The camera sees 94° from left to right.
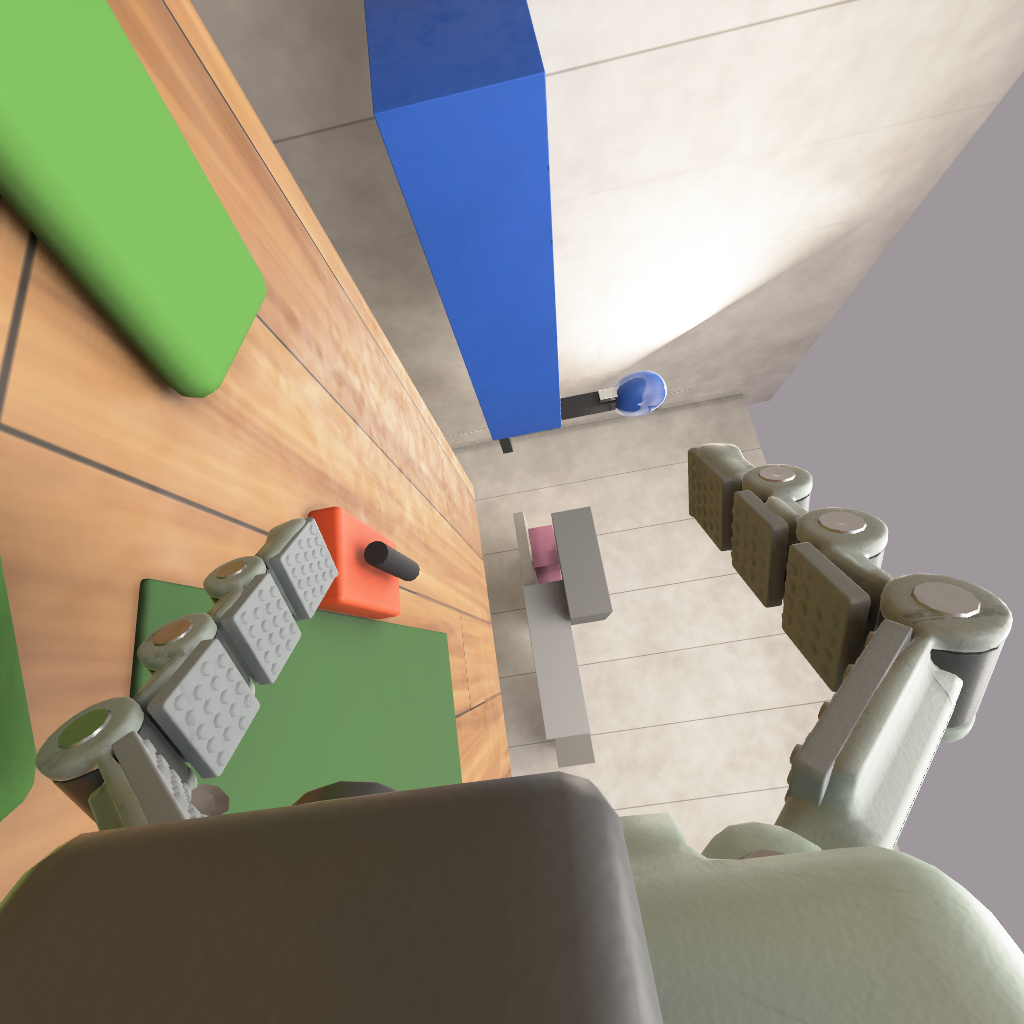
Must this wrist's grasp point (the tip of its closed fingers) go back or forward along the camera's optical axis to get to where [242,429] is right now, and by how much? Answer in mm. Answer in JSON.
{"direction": "forward", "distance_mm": 92}

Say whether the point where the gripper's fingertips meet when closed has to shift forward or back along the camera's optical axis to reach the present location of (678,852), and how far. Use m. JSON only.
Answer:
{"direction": "back", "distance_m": 0.109}

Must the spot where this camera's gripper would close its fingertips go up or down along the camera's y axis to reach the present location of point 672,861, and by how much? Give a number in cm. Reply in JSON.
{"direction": "down", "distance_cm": 2.9}

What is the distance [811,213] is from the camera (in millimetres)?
1464

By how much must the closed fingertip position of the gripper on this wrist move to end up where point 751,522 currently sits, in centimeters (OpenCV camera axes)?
(5.7, 0.2, -4.3)

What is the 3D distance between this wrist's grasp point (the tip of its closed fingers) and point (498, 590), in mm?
2249

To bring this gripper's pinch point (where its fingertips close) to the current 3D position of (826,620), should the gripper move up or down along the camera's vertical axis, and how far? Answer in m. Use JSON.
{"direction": "down", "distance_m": 0.018}

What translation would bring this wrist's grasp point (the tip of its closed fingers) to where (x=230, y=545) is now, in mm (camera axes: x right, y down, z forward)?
(-126, 15, 67)

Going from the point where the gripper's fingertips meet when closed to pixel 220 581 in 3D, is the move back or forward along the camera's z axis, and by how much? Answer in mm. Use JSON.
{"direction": "back", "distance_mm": 29}

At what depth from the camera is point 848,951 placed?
0.031 metres

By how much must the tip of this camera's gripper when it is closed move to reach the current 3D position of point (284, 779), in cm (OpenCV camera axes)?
(-10.3, 12.4, 7.1)

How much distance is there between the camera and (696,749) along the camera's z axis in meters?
2.058

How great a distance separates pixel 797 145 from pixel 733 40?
37.5 cm

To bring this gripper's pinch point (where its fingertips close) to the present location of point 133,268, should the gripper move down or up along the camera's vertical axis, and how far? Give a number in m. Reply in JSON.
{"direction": "up", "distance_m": 0.084}

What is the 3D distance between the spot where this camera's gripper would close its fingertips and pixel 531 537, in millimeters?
1770

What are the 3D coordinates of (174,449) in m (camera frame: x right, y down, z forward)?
(-0.138, -0.026, 0.194)

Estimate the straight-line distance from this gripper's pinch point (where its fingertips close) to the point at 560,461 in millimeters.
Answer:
2404

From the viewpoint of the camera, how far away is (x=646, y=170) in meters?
1.251

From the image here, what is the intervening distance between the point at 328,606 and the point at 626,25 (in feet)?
4.205

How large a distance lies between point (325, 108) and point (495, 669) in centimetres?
122.0
